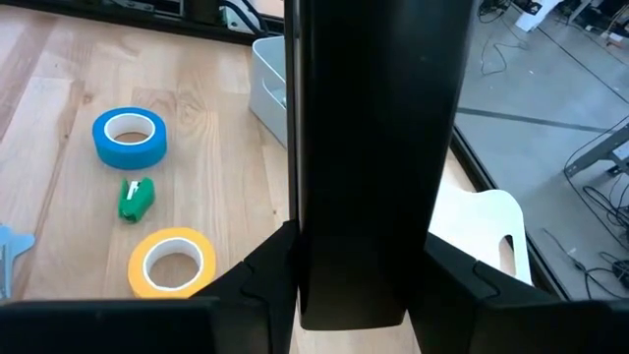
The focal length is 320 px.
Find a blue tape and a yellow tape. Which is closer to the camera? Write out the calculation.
Blue tape: pixel (139, 155), depth ≈ 29.3 cm
Yellow tape: pixel (178, 240), depth ≈ 25.3 cm
Compare the depths: 25.3 < 29.3
Closer to the camera: yellow tape
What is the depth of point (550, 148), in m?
2.500
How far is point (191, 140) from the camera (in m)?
0.348
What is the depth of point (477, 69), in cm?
303.4
